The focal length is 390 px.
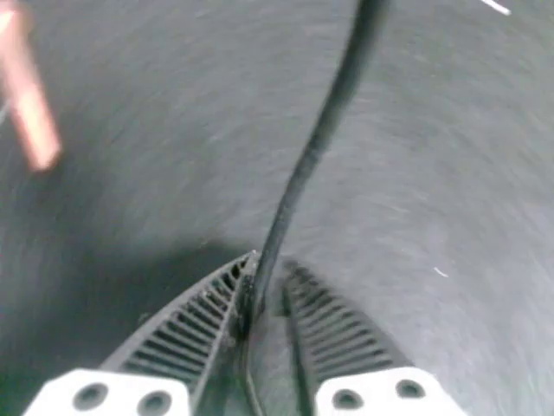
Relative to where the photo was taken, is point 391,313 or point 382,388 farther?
point 391,313

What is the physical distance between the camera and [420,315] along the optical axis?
136mm

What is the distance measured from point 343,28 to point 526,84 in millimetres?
73

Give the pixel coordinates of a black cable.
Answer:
(321,138)

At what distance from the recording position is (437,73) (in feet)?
0.50

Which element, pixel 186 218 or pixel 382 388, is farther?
pixel 186 218

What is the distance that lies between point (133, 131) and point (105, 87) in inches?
0.99

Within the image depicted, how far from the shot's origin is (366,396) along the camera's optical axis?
0.240 feet

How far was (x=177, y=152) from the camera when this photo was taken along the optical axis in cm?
16.1

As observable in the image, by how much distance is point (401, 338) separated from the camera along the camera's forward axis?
0.14 meters

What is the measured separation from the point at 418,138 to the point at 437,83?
0.075ft

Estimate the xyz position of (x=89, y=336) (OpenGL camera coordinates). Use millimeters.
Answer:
(-76, -50, -152)

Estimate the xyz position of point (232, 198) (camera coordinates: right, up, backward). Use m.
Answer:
(-0.022, 0.004, -0.154)

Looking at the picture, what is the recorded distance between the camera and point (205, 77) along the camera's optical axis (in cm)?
16.5

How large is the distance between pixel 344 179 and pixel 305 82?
0.143 ft

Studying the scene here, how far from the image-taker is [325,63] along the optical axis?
0.520ft

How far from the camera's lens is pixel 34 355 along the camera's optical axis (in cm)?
15.4

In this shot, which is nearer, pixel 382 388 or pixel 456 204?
pixel 382 388
